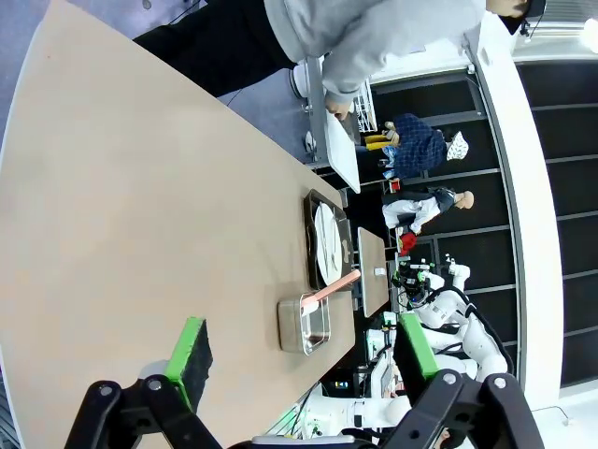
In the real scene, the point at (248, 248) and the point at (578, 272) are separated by 439 cm, point to point.
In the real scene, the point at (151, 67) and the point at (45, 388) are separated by 41 cm, point to point.
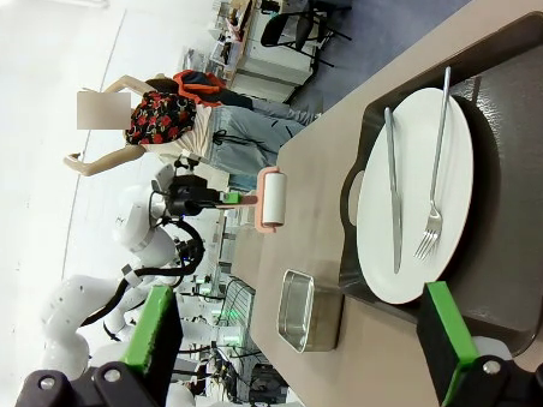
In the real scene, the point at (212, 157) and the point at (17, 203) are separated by 289 cm, point to point.
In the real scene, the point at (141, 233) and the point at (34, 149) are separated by 362 cm, point to point.
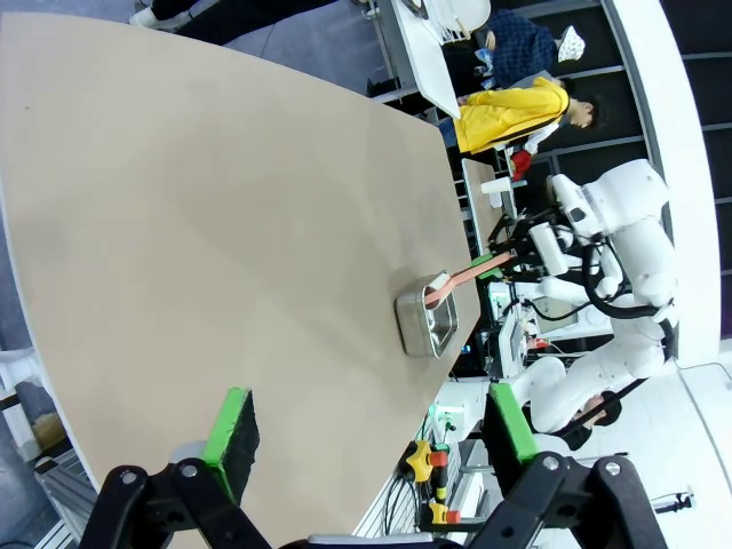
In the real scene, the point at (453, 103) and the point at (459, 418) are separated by 121 cm, point to point.
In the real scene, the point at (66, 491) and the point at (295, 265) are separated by 75 cm, point to point.
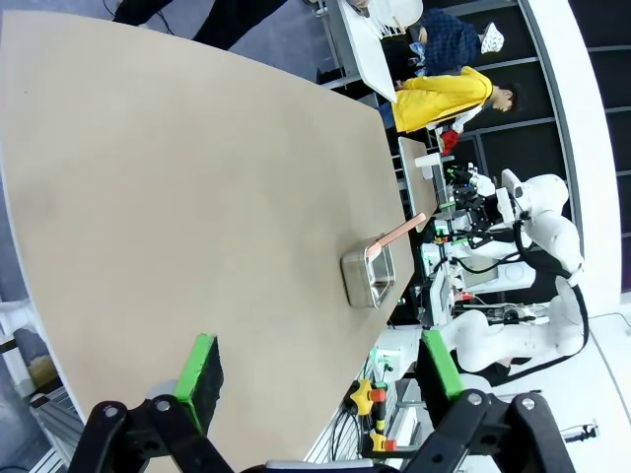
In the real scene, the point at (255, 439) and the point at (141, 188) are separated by 31 cm, point to point.
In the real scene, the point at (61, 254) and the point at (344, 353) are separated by 52 cm, point to point.
